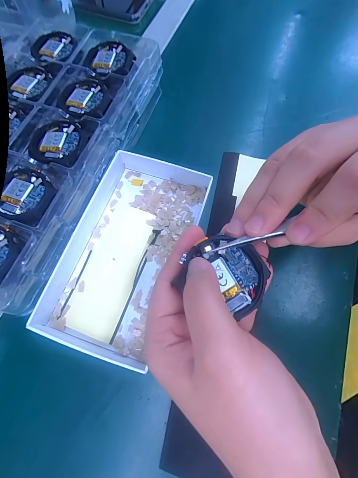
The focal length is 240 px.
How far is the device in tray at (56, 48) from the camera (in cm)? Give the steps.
Edge pixels: (31, 46), (76, 46)
Physical size ≈ 5.0 cm
Size in the image = 76 − 31 = 45 px
Depth = focal length × physical size ÷ size in the image = 240 × 5.0 ÷ 45 = 26.7 cm
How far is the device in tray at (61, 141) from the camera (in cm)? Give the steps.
Edge pixels: (30, 140), (87, 140)
Physical size ≈ 5.4 cm
Size in the image = 87 − 30 = 57 px
Depth = focal length × physical size ÷ size in the image = 240 × 5.4 ÷ 57 = 22.7 cm
